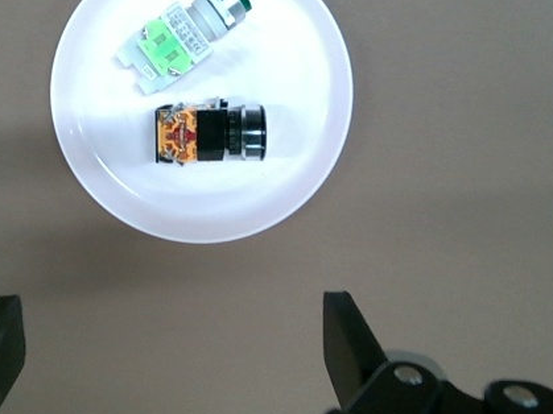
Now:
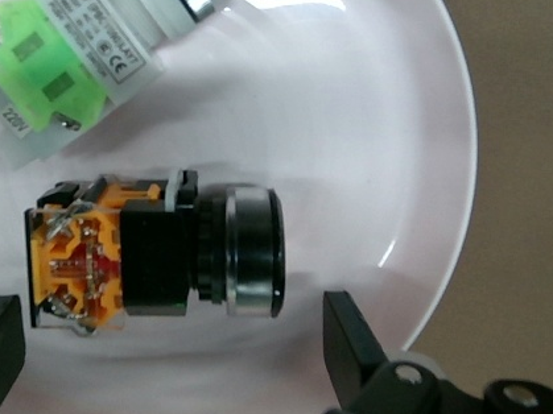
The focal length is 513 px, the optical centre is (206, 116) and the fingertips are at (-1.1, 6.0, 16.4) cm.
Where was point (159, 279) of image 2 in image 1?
[213, 141]
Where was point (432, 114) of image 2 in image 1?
[333, 74]
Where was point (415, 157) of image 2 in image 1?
[327, 95]
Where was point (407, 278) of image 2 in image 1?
[323, 152]
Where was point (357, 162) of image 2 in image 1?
[301, 97]
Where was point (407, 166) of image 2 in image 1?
[324, 100]
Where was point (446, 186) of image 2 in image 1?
[340, 108]
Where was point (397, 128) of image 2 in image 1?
[319, 81]
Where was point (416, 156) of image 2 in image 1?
[327, 96]
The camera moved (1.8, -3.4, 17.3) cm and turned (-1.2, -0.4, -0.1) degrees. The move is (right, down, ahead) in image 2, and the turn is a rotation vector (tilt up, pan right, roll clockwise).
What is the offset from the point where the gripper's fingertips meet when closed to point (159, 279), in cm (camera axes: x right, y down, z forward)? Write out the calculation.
Match in image 1: (213, 141)
Lens distortion: small
Without the rotation = (213, 141) rotated by (1.2, 0.4, 0.1) degrees = (217, 130)
Parallax in y = 130 - 279 = -149 px
Pixels from centre = 130 - 116 = 14 px
Depth = (focal length × move down - pixels from centre × move ahead) / parallax = (513 × (-3.4) - 14 × 17.3) / (-149) = (-1744.2 - 242.2) / (-149) = -1986.4 / (-149) = 13.3 cm
Right of the camera = (x - centre x) × depth / focal length = (159 - 206) × 13.3 / 513 = -1.2 cm
Down from the camera = (y - centre y) × depth / focal length = (279 - 116) × 13.3 / 513 = 4.2 cm
Offset = (right, down, depth) - fingertips = (-1.2, 4.2, 13.3) - (-1.1, 6.0, 16.4) = (-0.1, -1.8, -3.1) cm
Would closing now pinch that exact spot? no
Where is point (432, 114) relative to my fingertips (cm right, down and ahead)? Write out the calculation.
Match in image 1: (333, 74)
Lens distortion: small
Without the rotation = (333, 74) rotated by (1.2, 0.4, 0.1) degrees = (337, 63)
Parallax in x = 337 - 432 = -95 px
Pixels from centre = 337 - 206 = 131 px
Depth = (focal length × move right - pixels from centre × move ahead) / parallax = (513 × 1.8 - 131 × 17.3) / (-95) = (923.4 - 2266.3) / (-95) = -1342.9 / (-95) = 14.1 cm
Right of the camera = (x - centre x) × depth / focal length = (432 - 206) × 14.1 / 513 = 6.2 cm
Down from the camera = (y - centre y) × depth / focal length = (114 - 116) × 14.1 / 513 = -0.1 cm
Offset = (right, down, depth) - fingertips = (6.2, -0.1, 14.1) - (-1.1, 6.0, 16.4) = (7.3, -6.1, -2.3) cm
Would closing now pinch that exact spot? no
